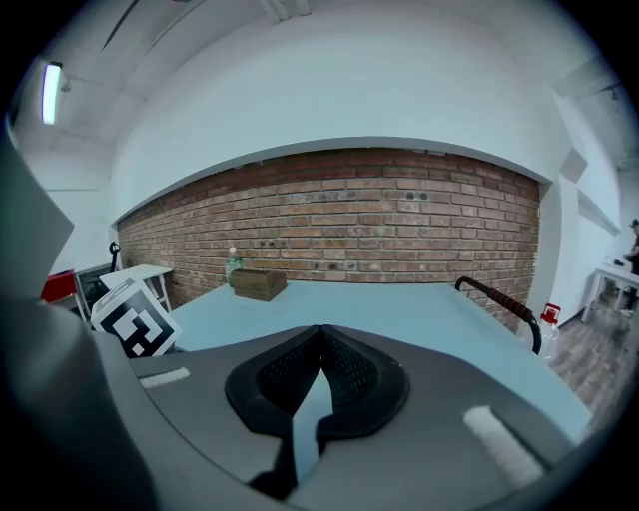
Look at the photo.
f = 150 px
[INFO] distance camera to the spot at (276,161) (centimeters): 72.5
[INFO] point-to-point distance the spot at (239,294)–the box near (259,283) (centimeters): 14.0
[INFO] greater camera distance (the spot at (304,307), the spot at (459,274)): spot at (459,274)
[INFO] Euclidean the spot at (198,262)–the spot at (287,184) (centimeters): 90.8
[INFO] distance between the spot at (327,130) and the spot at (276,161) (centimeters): 33.6
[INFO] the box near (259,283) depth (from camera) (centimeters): 56.8
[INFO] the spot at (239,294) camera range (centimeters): 60.9
